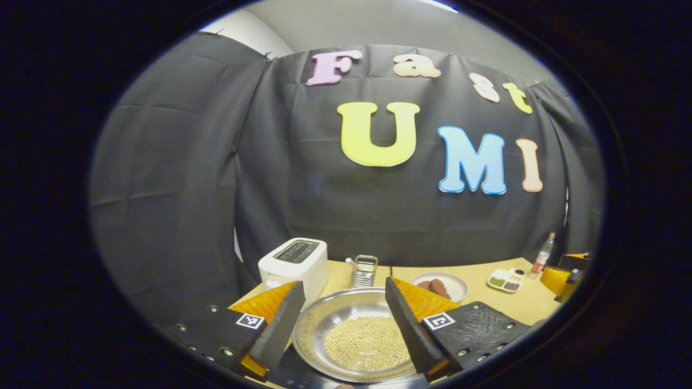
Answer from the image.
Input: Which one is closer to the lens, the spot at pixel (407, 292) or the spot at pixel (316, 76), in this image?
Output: spot at pixel (407, 292)
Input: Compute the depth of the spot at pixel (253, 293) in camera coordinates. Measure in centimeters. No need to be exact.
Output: 42
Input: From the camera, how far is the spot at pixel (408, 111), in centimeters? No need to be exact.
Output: 64
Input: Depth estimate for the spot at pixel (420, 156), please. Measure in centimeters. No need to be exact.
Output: 66
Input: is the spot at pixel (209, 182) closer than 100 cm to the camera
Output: Yes
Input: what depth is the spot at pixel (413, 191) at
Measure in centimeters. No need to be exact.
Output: 68
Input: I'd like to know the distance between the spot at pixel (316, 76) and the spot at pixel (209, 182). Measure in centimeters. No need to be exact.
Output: 83
